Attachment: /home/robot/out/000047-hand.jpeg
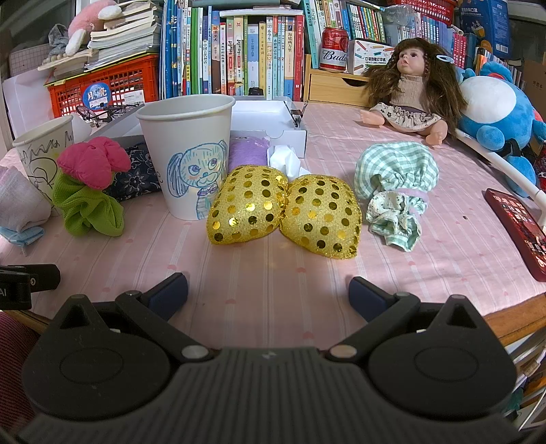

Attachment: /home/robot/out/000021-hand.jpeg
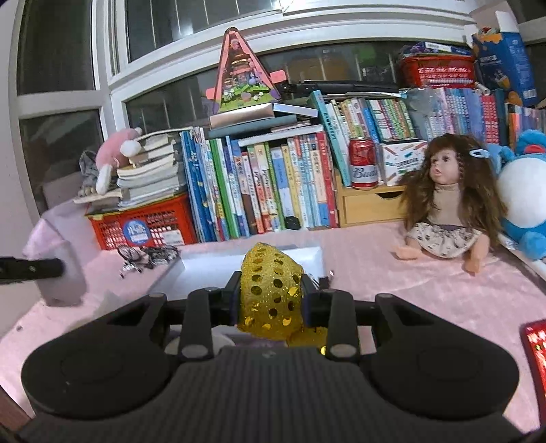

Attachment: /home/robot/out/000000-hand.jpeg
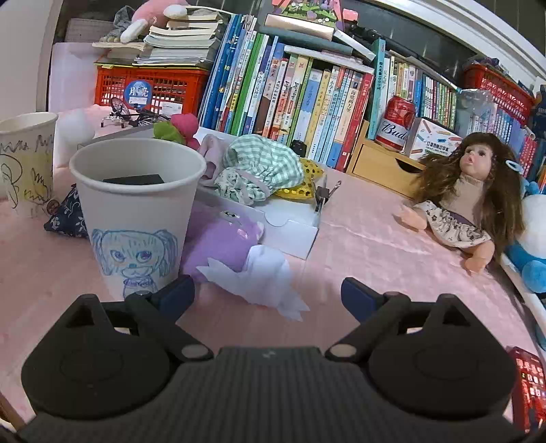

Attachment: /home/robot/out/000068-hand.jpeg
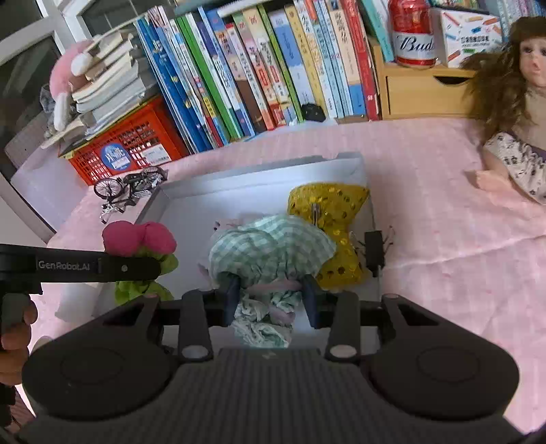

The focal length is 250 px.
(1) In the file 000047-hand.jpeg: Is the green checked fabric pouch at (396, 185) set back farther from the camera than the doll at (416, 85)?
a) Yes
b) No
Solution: b) No
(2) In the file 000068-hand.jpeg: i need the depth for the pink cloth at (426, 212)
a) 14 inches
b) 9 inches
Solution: b) 9 inches
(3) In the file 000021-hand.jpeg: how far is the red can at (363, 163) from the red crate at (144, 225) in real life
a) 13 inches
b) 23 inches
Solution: b) 23 inches
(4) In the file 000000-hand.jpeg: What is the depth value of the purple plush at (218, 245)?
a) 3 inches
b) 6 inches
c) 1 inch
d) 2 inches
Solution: b) 6 inches
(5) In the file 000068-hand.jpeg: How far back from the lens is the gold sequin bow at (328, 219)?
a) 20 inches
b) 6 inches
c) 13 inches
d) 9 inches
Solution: d) 9 inches
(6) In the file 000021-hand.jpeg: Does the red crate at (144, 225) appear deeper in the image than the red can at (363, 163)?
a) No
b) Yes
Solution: b) Yes
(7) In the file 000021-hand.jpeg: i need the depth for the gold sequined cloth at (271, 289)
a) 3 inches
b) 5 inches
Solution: b) 5 inches
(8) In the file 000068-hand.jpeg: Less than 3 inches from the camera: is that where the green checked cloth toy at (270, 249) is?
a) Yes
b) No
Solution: b) No
